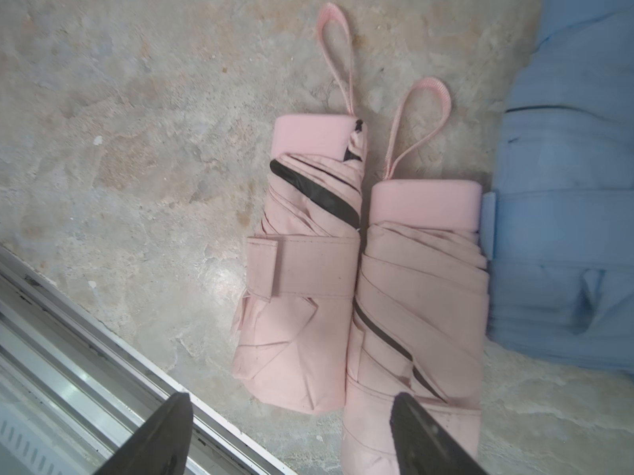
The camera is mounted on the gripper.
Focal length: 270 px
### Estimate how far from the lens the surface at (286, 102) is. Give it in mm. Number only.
179

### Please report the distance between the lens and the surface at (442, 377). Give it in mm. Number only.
136

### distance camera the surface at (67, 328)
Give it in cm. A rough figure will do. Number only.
22

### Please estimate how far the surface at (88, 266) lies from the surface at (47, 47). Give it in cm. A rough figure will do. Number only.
17

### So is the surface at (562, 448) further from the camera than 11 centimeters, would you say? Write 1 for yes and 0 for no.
1

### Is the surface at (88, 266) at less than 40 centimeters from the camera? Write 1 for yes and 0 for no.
1

